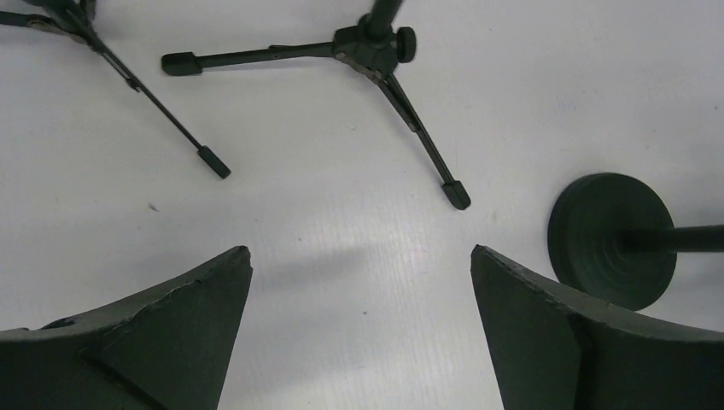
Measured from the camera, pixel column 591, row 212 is 276 millimetres away.
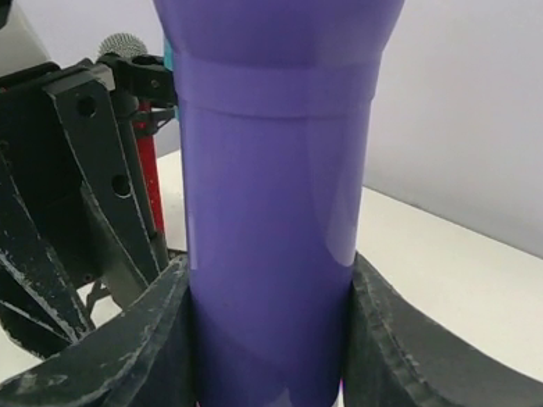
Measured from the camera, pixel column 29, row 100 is 214 millimetres away.
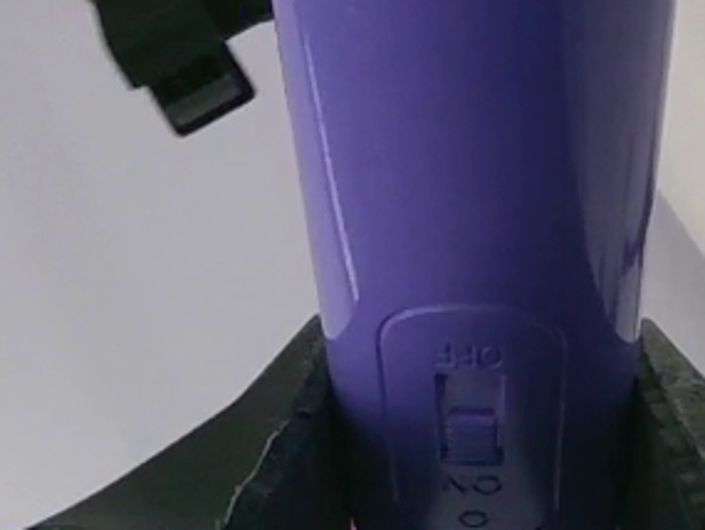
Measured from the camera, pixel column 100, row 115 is 799 millimetres away.
